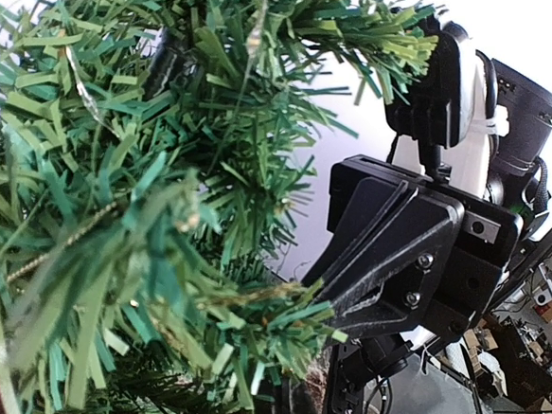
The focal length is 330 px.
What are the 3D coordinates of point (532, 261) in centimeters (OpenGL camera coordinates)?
(38.5, -8.0, -37.7)

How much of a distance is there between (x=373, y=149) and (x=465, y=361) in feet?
9.551

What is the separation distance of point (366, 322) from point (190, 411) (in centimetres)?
9.0

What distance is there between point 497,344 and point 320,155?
3.556m

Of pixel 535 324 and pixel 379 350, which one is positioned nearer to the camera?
pixel 379 350

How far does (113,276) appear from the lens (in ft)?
0.130

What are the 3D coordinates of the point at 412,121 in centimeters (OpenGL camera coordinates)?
(5.4, 3.4, -11.9)

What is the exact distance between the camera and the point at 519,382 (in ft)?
7.864

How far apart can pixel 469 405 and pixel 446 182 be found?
0.886 metres

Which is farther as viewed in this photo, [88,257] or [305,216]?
[305,216]

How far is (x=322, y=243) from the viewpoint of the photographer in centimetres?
70.0

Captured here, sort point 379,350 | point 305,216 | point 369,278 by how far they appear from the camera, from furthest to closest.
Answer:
point 305,216 > point 379,350 > point 369,278

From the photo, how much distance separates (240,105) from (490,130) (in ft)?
0.367

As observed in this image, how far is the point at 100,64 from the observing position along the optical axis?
0.062 metres

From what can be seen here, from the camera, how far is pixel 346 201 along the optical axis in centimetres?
16.8

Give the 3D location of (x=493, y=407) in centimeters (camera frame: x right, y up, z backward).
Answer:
(202.9, -184.7, -213.3)

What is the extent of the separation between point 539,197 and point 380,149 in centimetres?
40.9

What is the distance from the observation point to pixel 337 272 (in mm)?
113

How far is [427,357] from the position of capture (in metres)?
0.719

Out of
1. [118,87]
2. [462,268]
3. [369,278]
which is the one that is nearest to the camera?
[118,87]

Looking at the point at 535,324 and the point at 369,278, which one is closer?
the point at 369,278

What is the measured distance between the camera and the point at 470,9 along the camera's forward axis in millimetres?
448

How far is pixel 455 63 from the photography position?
9.1 centimetres
